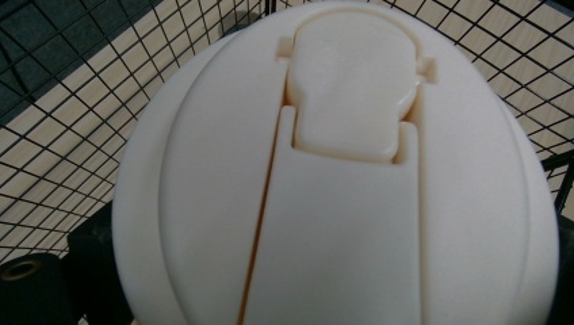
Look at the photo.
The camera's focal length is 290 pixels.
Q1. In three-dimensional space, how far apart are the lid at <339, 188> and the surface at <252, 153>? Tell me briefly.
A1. Roughly 19 millimetres in a straight line.

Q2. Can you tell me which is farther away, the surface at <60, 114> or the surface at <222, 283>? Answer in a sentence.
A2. The surface at <60, 114> lies farther out.

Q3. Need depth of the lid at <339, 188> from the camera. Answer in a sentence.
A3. That's 57 millimetres.

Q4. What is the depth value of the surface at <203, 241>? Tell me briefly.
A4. About 55 millimetres from the camera.

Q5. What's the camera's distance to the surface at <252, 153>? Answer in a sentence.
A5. The depth is 62 millimetres.

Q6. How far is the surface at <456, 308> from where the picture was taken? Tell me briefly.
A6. Around 51 millimetres.

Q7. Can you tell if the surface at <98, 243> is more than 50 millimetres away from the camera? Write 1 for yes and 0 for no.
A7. 1

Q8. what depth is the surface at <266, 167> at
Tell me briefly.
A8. About 61 millimetres from the camera.

